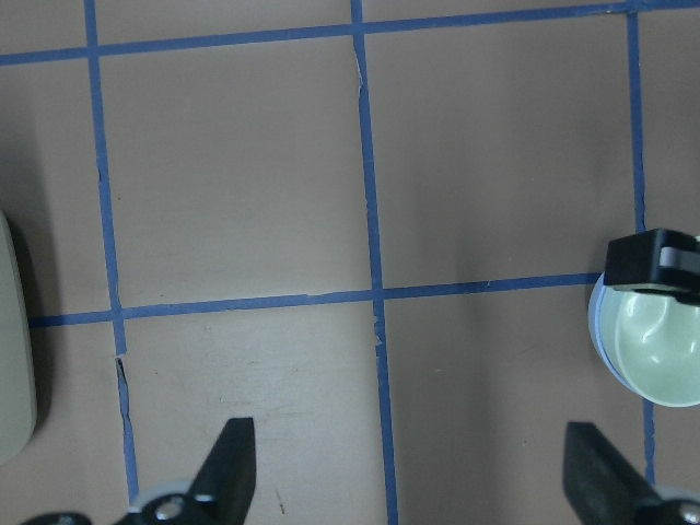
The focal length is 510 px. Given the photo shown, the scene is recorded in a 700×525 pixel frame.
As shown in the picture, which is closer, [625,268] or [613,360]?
[625,268]

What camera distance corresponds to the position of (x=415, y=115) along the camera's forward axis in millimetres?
456

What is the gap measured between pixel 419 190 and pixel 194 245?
21.3 centimetres

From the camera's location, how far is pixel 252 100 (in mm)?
459

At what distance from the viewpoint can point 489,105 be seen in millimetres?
454

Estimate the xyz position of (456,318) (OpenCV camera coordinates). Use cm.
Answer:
(9.5, 5.0, 46.5)

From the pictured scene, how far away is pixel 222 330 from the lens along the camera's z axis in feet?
1.545

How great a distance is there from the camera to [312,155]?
0.461 metres

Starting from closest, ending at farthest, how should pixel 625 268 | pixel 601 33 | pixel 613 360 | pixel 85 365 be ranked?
pixel 625 268 < pixel 613 360 < pixel 601 33 < pixel 85 365

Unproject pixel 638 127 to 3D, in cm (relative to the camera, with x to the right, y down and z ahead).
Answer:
(25.4, -12.2, 45.1)

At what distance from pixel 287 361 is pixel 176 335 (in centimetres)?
10.6

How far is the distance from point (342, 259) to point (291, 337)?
0.283ft

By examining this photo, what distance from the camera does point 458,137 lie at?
456 millimetres

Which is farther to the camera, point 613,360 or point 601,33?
point 601,33

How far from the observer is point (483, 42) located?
451mm

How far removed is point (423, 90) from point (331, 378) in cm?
27.6

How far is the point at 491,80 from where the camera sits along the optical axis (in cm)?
45.3

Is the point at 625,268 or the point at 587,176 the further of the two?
the point at 587,176

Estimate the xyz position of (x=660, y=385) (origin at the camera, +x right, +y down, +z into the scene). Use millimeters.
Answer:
(256, 101, 421)

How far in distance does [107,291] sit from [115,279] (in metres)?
0.014

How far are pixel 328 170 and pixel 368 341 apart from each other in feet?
0.529

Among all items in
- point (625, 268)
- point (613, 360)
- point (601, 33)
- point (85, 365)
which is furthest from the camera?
point (85, 365)

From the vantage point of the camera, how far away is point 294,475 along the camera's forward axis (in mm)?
476
